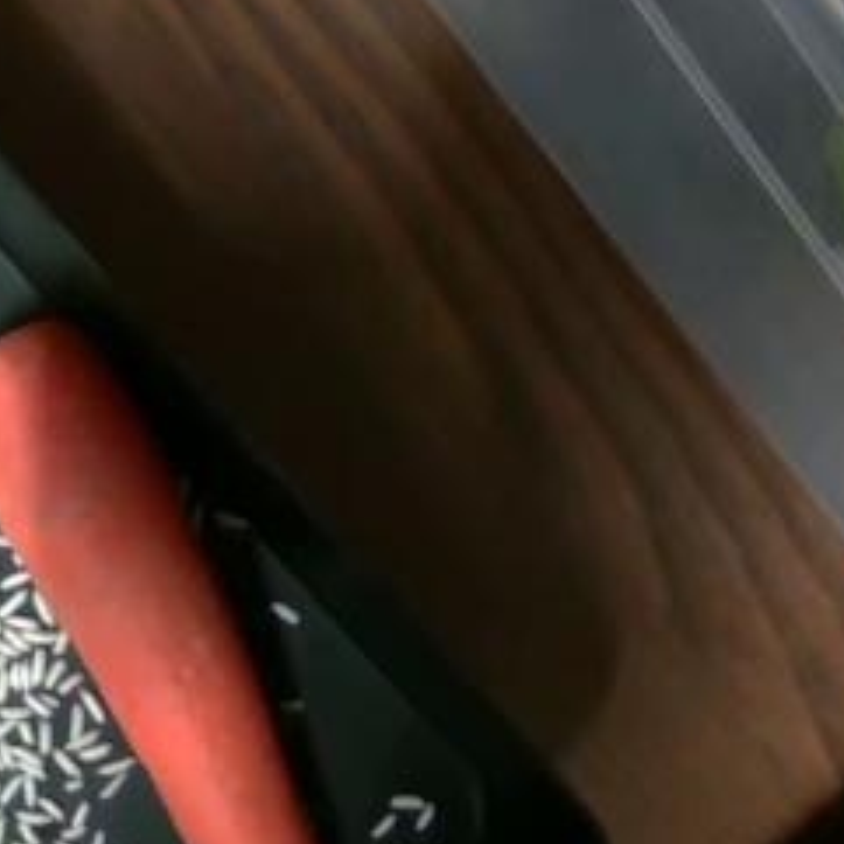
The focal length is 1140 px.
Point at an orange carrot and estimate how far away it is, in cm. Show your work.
Location: (64, 464)
Opposite edges: (114, 703), (236, 633)
Size in the image = sqrt((236 - 114)^2 + (703 - 633)^2) = 141 px
Actual size: about 2.4 cm
Distance from the camera = focal length * actual size / size in the image = 1140 * 2.4 / 141 = 19.4 cm
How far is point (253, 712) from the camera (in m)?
0.20
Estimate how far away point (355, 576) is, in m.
0.21
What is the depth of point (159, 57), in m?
0.20
